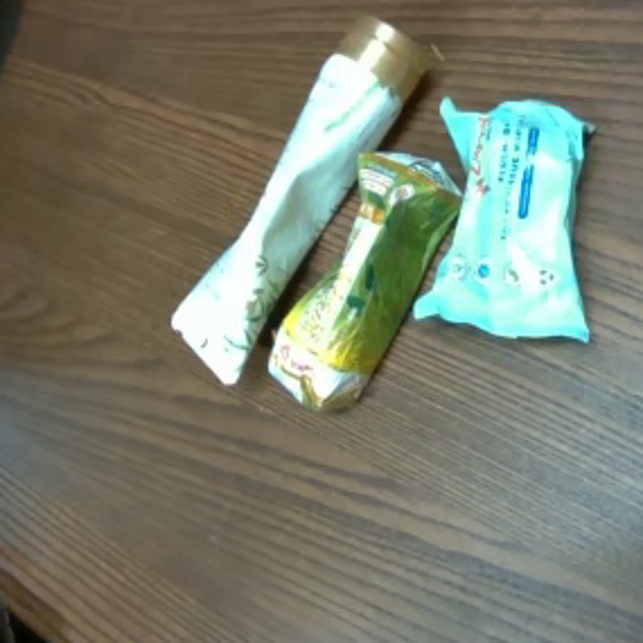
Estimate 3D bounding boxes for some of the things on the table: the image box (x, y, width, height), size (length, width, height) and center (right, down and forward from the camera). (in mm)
light blue snack packet: [413, 97, 180, 246], [119, 77, 37], [96, -51, 370] mm
green yellow snack packet: [268, 153, 195, 258], [137, 46, 55], [26, -20, 391] mm
white tube: [171, 18, 258, 366], [207, 56, 60], [-6, -67, 415] mm

